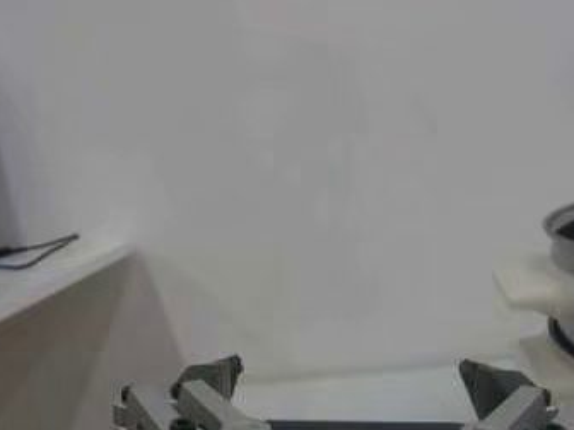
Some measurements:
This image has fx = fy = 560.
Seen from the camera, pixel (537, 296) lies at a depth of 32.1 cm.
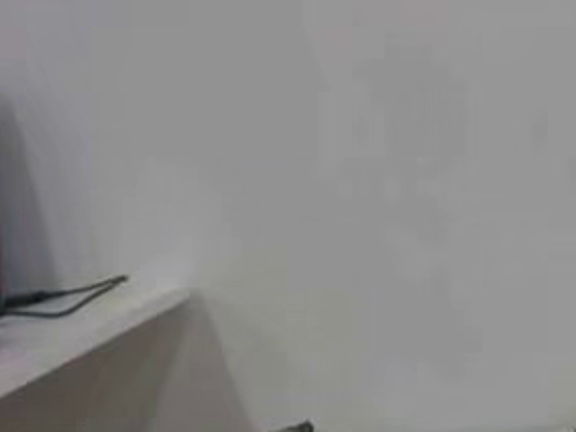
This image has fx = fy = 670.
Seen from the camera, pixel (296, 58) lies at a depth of 70.1 cm.
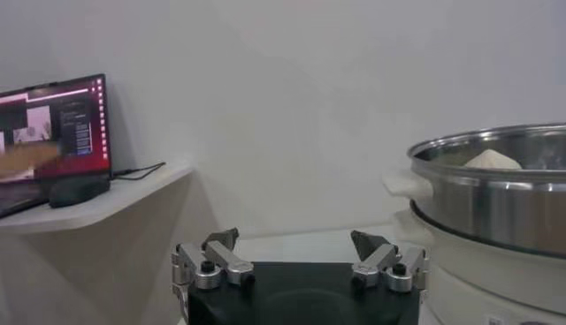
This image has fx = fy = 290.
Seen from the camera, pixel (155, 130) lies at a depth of 73.1 cm.
